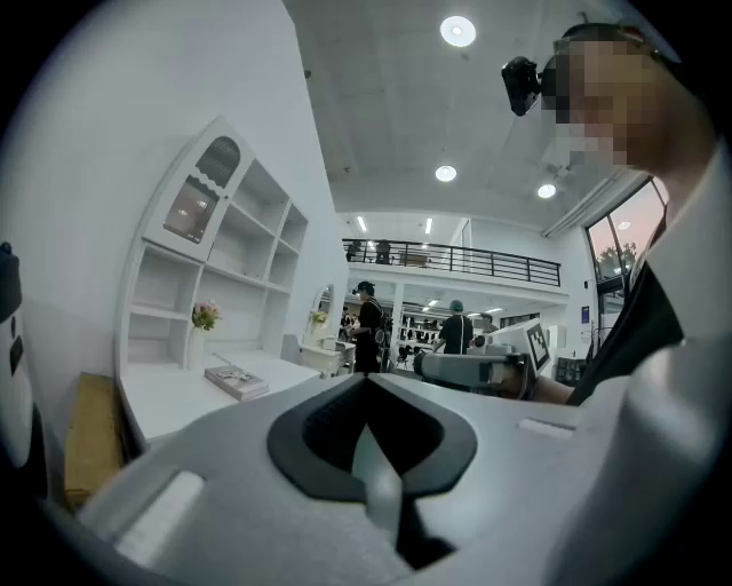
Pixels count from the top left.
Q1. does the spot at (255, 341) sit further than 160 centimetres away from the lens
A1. No.

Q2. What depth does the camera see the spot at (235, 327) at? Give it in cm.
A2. 104.9

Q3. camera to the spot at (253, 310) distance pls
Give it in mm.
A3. 1207

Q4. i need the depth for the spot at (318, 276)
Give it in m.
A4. 2.177

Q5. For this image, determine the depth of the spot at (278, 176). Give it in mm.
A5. 1224

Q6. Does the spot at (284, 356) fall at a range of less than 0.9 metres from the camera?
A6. No.

